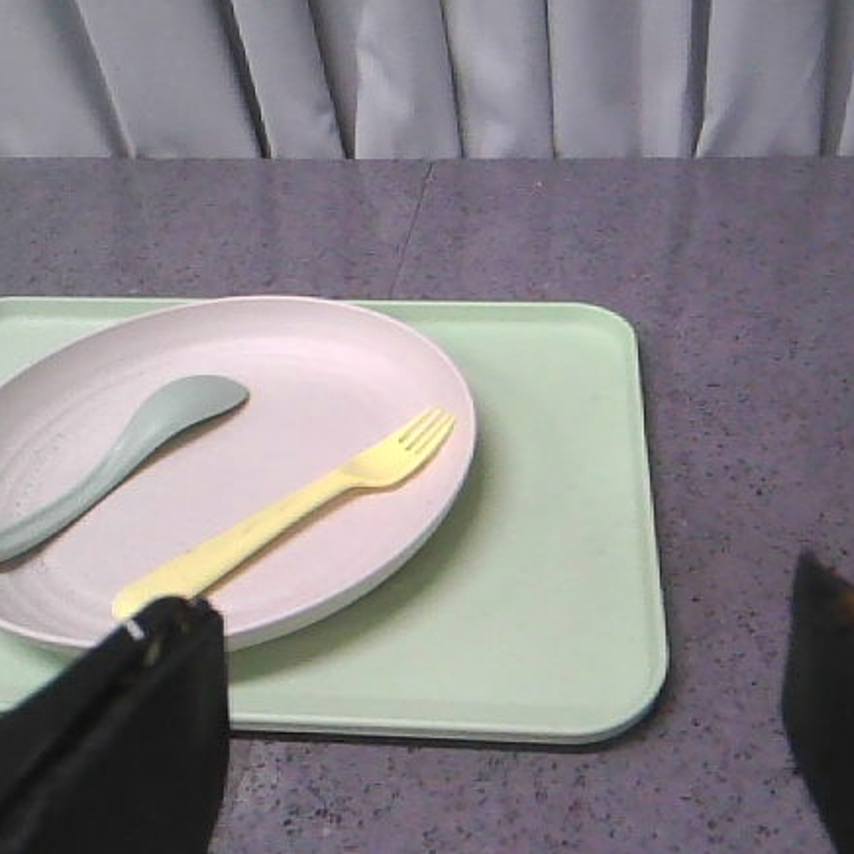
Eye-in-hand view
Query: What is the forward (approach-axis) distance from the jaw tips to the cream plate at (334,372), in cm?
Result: About 36.4 cm.
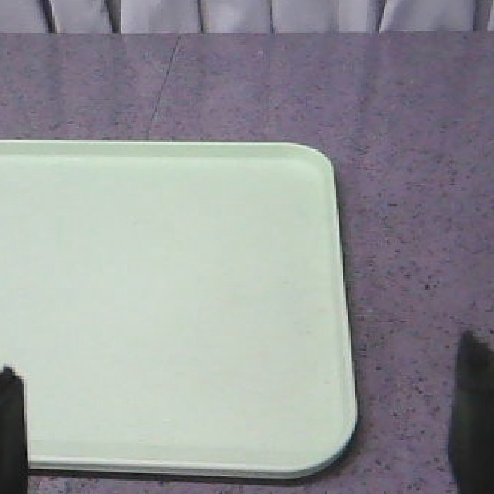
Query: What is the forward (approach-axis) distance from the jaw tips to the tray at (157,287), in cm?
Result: About 28.1 cm.
